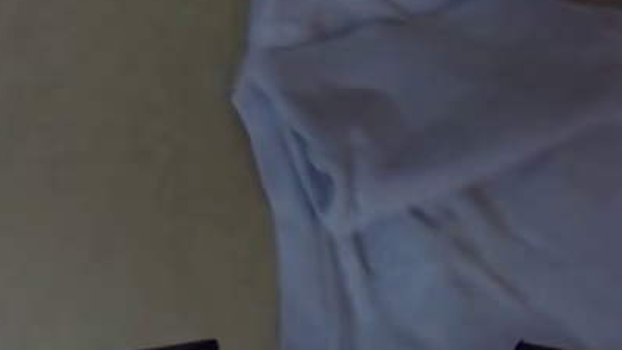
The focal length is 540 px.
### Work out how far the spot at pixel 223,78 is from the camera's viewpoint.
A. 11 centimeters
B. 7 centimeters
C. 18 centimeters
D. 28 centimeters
D

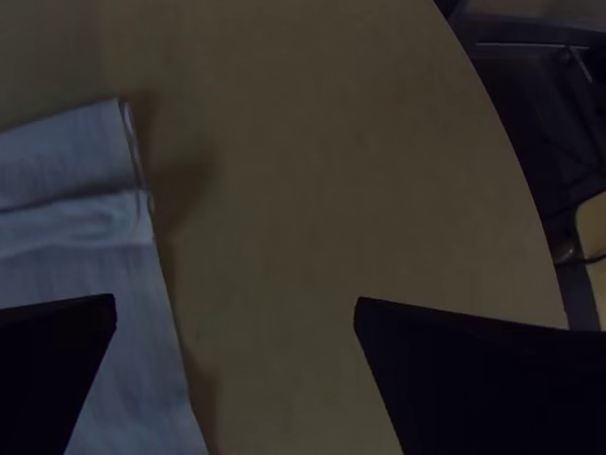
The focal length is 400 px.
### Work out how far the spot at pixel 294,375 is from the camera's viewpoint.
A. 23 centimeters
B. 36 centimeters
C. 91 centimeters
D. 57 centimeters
A

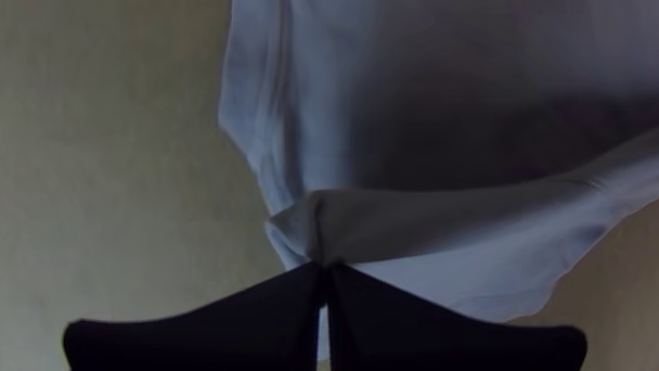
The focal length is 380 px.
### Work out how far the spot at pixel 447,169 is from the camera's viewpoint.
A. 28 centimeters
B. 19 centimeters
B

